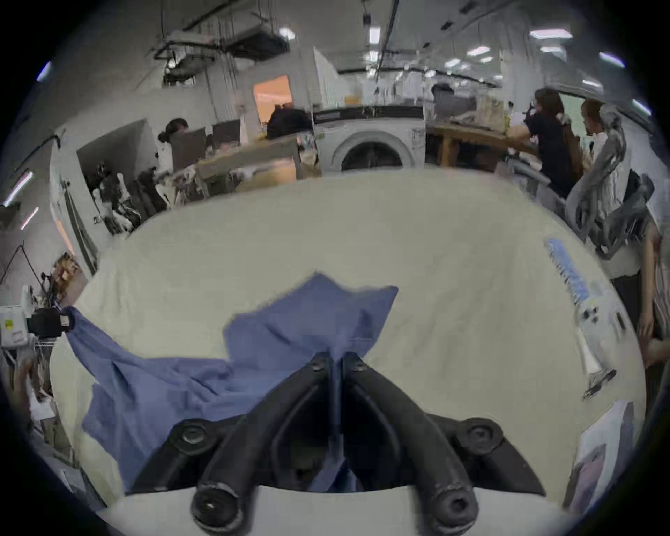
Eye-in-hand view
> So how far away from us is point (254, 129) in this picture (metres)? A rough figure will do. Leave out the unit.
4.58
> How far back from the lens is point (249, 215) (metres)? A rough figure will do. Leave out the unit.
0.53
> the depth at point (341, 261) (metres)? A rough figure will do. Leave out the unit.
0.32
